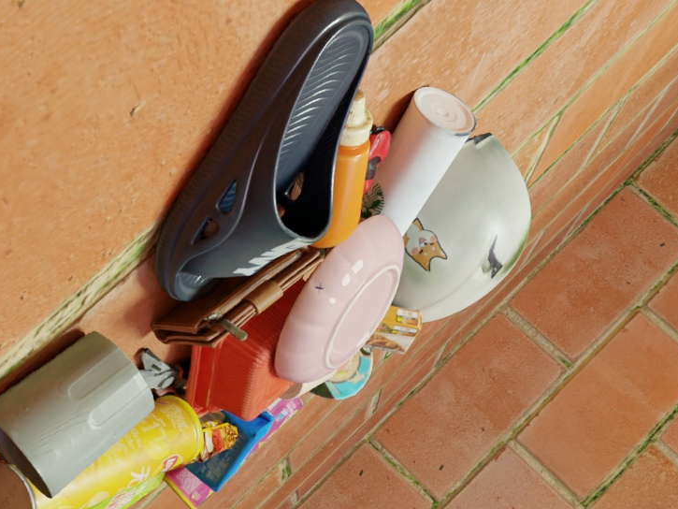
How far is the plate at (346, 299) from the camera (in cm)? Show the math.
Edge pixels: (395, 223), (284, 379)
Actual size across the view: about 18.9 cm
Size in the image = sqrt((395 - 284)^2 + (379 - 223)^2) = 191 px
Focal length: about 860 px
Distance from the camera = focal length * actual size / size in the image = 860 * 18.9 / 191 = 85.1 cm
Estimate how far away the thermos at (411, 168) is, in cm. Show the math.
Edge pixels: (441, 89), (370, 217)
Actual size across the view: about 15.2 cm
Size in the image = sqrt((441 - 370)^2 + (217 - 89)^2) = 146 px
Distance from the camera = focal length * actual size / size in the image = 860 * 15.2 / 146 = 89.5 cm
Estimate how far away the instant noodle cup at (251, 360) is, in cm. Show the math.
Edge pixels: (300, 279), (197, 411)
Actual size across the view: about 17.3 cm
Size in the image = sqrt((300 - 197)^2 + (411 - 279)^2) = 167 px
Distance from the camera = focal length * actual size / size in the image = 860 * 17.3 / 167 = 89.1 cm
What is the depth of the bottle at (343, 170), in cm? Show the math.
Edge pixels: (363, 93), (320, 248)
Actual size across the view: about 13.5 cm
Size in the image = sqrt((363 - 320)^2 + (248 - 93)^2) = 161 px
Distance from the camera = focal length * actual size / size in the image = 860 * 13.5 / 161 = 72.1 cm
